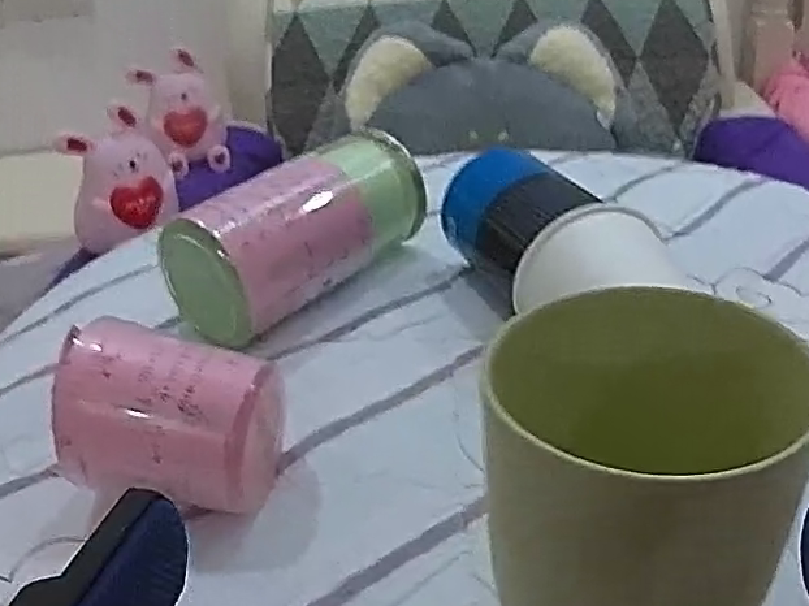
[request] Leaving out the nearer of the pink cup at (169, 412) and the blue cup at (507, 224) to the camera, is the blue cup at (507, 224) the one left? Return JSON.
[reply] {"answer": "yes"}
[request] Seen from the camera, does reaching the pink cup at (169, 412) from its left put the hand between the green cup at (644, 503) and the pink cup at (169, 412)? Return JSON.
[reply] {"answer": "no"}
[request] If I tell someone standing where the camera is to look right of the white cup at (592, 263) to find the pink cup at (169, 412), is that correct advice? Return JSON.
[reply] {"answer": "no"}
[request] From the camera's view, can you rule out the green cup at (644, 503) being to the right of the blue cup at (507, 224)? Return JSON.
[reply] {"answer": "no"}
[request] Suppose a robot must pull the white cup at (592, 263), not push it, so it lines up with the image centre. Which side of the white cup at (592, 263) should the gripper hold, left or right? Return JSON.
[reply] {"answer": "left"}
